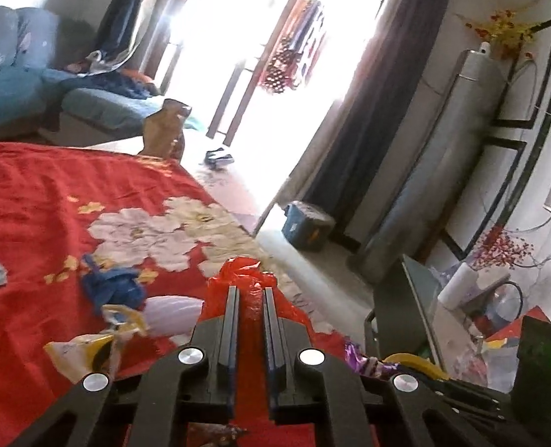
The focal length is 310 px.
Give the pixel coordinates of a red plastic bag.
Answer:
(243, 273)

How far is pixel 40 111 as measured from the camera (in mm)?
1442

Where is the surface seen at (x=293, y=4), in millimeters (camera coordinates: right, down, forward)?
(194, -1860, 2117)

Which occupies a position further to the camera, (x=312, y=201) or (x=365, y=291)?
(x=312, y=201)

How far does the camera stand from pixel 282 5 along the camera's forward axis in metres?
2.133

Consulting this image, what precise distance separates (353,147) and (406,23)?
104.9cm

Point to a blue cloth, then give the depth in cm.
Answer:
[113,288], 28.4 cm

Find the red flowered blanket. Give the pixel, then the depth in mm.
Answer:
(19, 214), 313 mm

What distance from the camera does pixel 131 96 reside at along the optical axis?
1817 millimetres

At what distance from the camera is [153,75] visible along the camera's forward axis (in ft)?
7.959

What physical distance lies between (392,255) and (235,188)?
1.275 metres

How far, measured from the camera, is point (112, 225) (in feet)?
1.345

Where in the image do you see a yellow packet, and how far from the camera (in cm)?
[83, 347], 20.0 cm

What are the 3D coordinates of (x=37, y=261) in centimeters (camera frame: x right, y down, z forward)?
(-27.3, 4.5, 27.1)

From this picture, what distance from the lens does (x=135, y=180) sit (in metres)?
0.568

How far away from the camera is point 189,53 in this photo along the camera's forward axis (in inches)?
94.29

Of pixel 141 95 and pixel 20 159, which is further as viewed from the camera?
pixel 141 95

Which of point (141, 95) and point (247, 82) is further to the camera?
point (247, 82)

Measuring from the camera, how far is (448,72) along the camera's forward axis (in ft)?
5.867

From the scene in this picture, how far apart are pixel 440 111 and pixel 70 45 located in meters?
3.119

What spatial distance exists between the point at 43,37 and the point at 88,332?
2838 mm

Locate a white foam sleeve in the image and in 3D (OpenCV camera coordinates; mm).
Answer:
(173, 313), at (-98, 87, 275)
